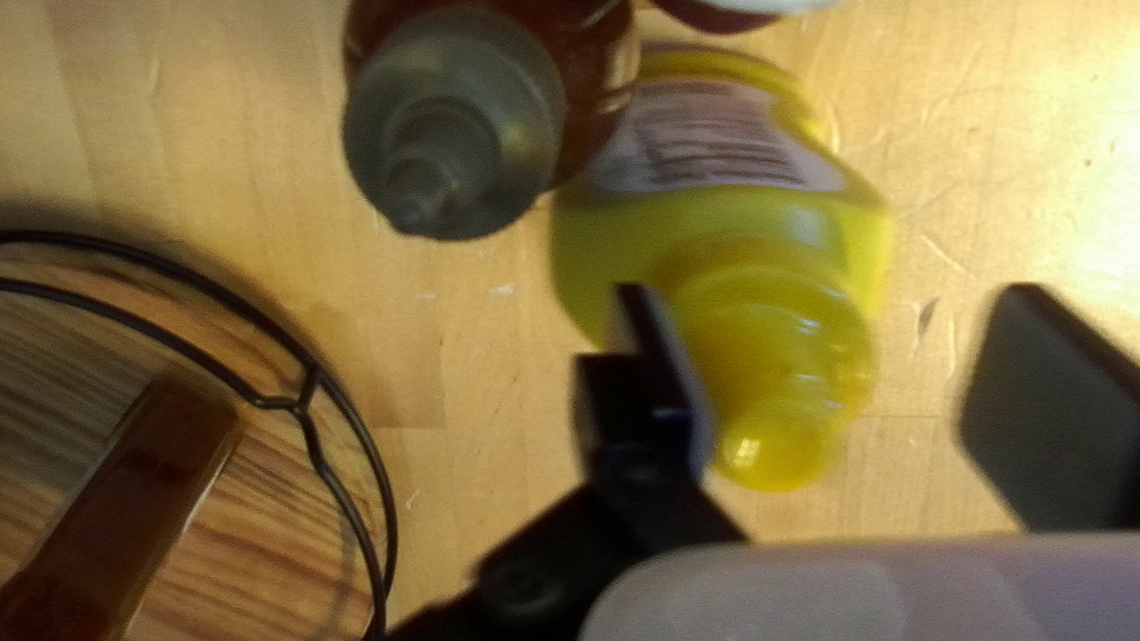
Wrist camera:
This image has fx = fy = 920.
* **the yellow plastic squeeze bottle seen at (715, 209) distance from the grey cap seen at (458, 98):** 0.064 m
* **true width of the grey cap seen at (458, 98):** 0.033 m
